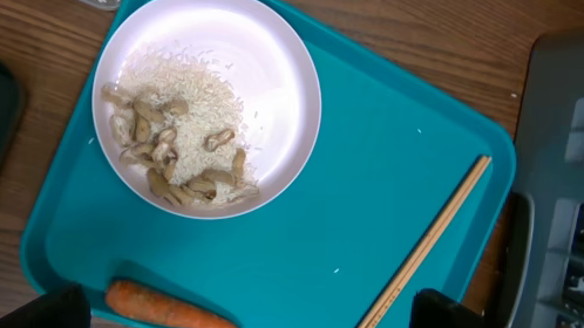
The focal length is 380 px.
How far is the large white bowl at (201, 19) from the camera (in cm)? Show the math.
Actual span ~ 18.6 cm
Edge pixels: (93, 103), (320, 103)
Span in pixels = 320 - 93 = 227 px
Distance = focal length * actual span / span in pixels = 380 * 18.6 / 227 = 31.1 cm
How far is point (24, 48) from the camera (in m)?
0.29
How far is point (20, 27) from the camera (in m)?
0.29
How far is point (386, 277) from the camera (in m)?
0.39
